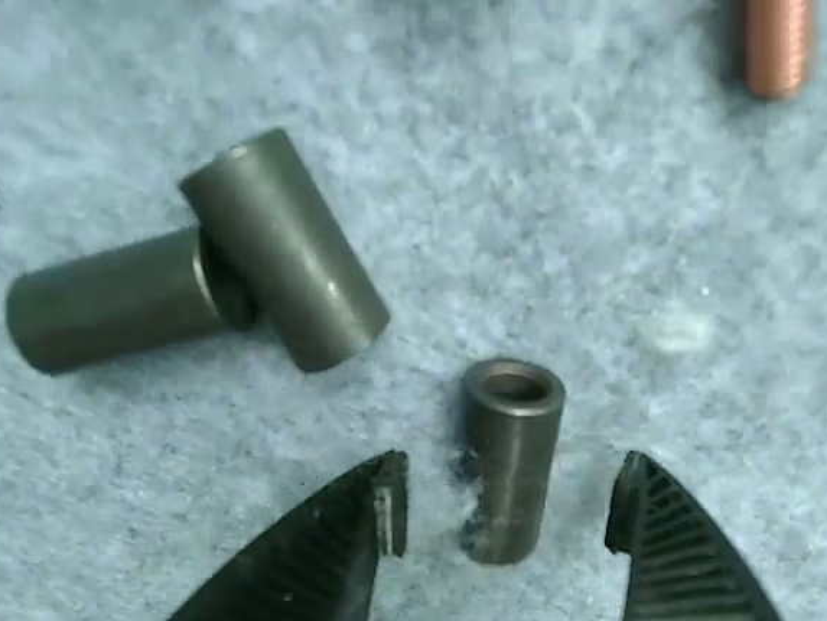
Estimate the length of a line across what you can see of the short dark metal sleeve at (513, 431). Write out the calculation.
Actual size ~ 3.7 cm
Edges: (513, 360), (513, 563)
Apparent size = 563 - 360 = 203 px
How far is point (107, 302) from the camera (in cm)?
9.8
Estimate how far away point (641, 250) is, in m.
0.109
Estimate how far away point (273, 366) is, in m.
0.120
